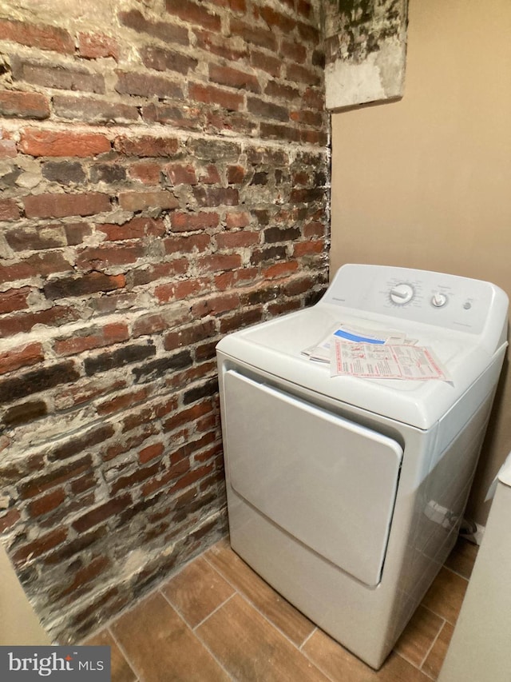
Which has the lower depth value, the red brick at (56, 76) or point (306, 13)? It's the red brick at (56, 76).
Please tell me the depth of the washer front panel at (312, 474) as seen from the camera. Measure in centimetres. Around 118.5 cm.
How far away does point (481, 253) sit from the point where this was shot, in centimetres? The depth is 139.4 cm.
Which lies at a shorter distance from the camera: point (376, 85) or point (23, 510)? Point (23, 510) is closer to the camera.
Is the paper document on washer at (386, 360) nearer than 230 cm to the camera or not? True or false? true
I'm wondering how far point (306, 13) is from the red brick at (56, 76). Measure in centimetres. Somewhere around 88.7 cm.
